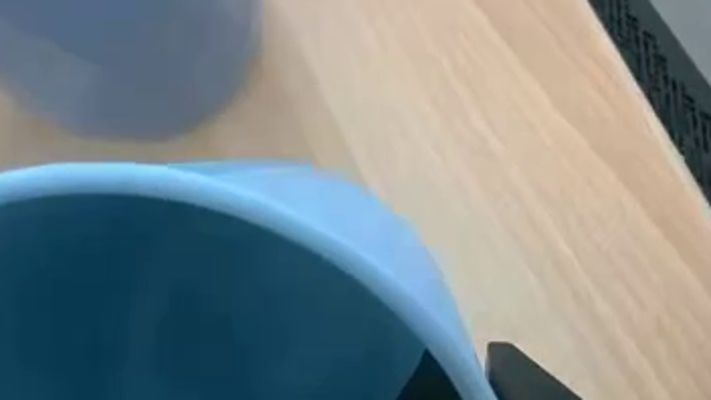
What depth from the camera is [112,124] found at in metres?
0.177

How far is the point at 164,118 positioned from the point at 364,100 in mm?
54

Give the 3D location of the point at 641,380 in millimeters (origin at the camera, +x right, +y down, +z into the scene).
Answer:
(75, 47, 164)

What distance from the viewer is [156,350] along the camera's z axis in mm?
146

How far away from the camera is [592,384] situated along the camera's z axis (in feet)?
0.536

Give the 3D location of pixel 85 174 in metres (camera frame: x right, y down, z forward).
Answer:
(-0.028, -0.002, 0.070)

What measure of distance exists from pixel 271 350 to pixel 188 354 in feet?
0.060

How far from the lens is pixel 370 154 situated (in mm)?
182

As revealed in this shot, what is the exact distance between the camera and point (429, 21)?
198mm

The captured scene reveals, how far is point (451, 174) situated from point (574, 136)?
38 millimetres

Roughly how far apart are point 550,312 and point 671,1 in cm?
150.2

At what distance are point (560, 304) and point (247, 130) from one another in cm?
9.7

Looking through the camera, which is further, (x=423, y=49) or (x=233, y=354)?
(x=423, y=49)

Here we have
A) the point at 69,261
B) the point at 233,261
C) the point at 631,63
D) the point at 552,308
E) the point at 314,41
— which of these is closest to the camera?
the point at 69,261

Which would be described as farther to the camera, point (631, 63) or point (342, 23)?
point (631, 63)

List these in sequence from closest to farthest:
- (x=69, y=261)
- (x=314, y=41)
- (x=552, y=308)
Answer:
(x=69, y=261), (x=552, y=308), (x=314, y=41)

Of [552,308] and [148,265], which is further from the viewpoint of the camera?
[552,308]

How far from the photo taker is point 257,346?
0.150m

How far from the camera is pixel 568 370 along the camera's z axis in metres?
0.164

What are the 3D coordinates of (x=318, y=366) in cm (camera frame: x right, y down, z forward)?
(-0.9, 3.9, 15.1)

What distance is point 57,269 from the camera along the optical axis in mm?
119

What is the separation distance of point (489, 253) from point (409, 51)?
64 millimetres

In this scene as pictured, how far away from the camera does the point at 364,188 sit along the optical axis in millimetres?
179
